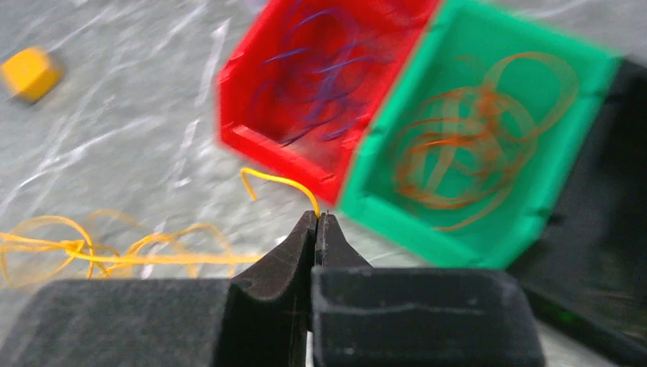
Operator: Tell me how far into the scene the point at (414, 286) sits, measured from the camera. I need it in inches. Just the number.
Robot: 1.3
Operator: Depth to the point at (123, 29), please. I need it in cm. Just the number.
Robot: 37.8
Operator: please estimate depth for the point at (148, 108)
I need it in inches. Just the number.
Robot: 13.9
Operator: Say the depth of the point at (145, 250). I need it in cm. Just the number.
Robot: 32.1
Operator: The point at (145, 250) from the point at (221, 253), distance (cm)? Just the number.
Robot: 7.3
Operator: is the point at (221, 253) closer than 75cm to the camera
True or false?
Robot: True.
